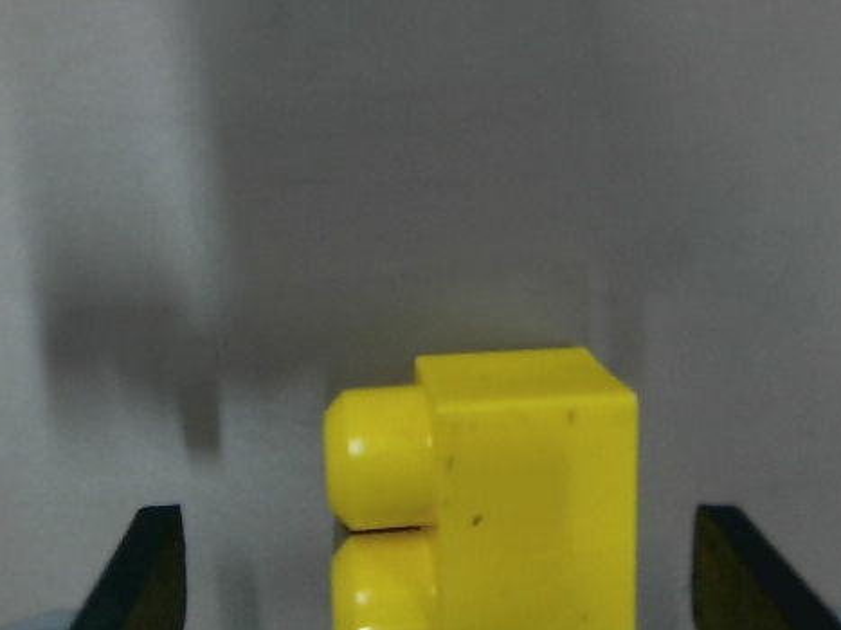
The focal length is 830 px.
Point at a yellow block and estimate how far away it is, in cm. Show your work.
Location: (519, 503)
Opposite edges: (328, 497), (636, 497)
Size in the image = 636 - 328 = 308 px
Real size ≈ 5.7 cm
Distance from the camera = focal length × real size / size in the image = 830 × 5.7 / 308 = 15.4 cm
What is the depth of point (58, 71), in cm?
16.5
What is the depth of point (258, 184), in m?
0.171
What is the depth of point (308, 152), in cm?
17.1
